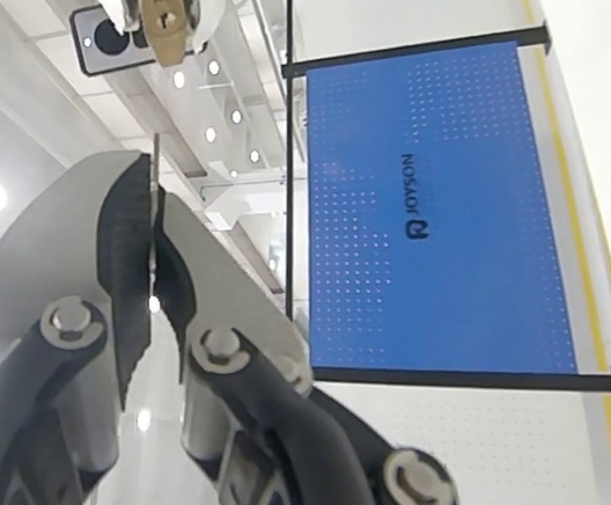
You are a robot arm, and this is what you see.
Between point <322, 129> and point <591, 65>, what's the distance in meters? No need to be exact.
2.1 metres
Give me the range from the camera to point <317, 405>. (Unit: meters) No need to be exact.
0.1 metres
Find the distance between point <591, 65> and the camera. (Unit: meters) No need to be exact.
0.5 metres
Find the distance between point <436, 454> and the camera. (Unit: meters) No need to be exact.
2.1 metres
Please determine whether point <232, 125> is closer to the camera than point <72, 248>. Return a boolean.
False
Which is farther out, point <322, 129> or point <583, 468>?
Point <322, 129>
